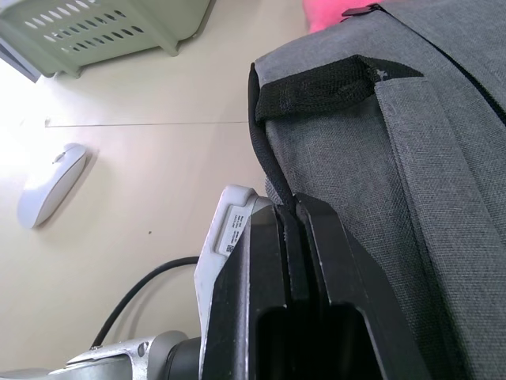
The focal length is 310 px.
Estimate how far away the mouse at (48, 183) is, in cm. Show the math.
True size ≈ 10.5 cm
Opposite edges: (20, 223), (78, 144)
Apparent size = √((78 − 20)² + (223 − 144)²) = 98 px
Distance from the camera = focal length × true size / apparent size = 310 × 10.5 / 98 = 33.2 cm
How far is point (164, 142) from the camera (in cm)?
31.6
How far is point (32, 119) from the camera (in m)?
0.476
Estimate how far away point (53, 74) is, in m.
0.518
